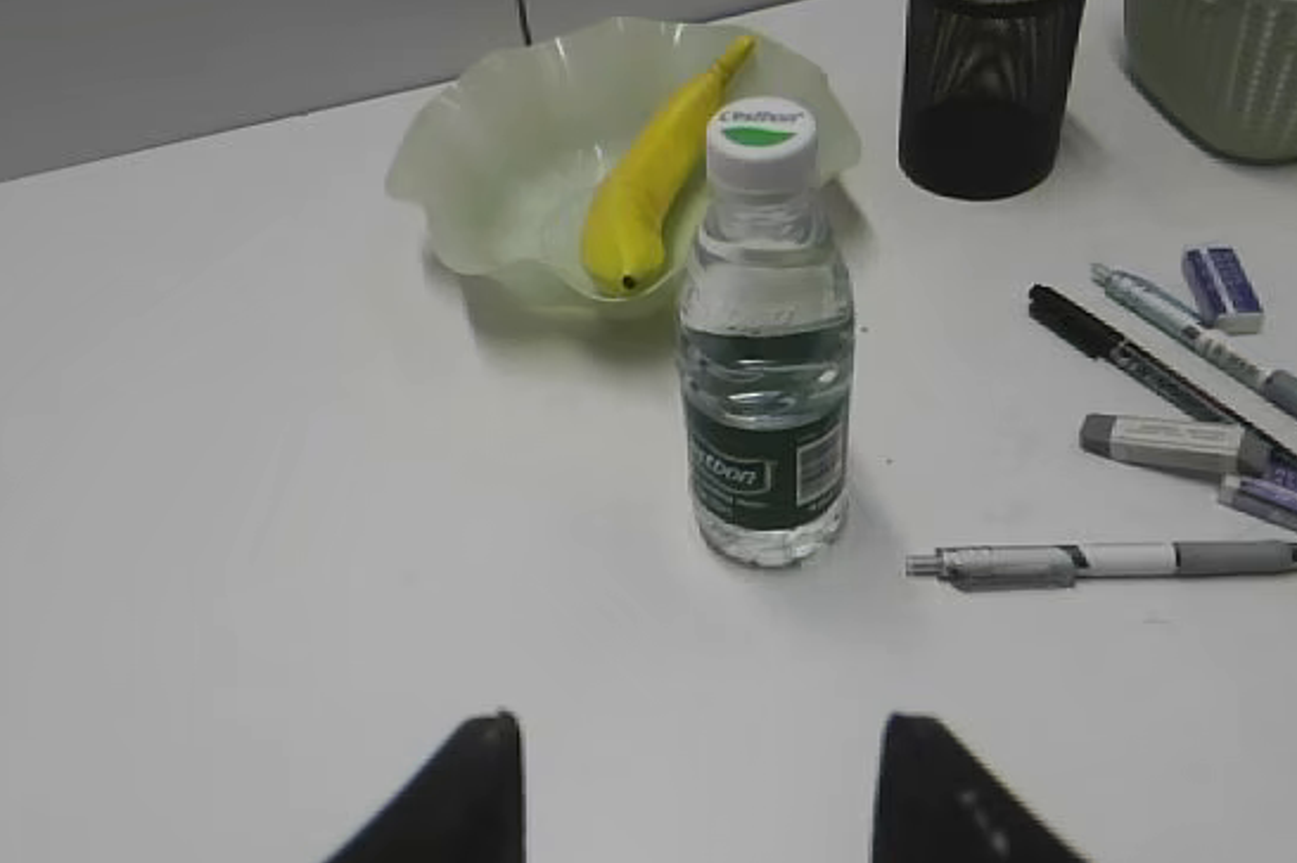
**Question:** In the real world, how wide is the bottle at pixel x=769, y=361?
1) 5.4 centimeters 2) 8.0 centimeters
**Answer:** 1) 5.4 centimeters

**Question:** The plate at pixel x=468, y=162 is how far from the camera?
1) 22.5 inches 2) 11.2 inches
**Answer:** 1) 22.5 inches

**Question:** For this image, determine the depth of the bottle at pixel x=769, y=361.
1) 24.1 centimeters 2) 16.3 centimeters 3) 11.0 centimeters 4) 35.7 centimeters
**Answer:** 4) 35.7 centimeters

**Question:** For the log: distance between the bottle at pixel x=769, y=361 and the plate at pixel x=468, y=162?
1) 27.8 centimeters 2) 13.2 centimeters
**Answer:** 1) 27.8 centimeters

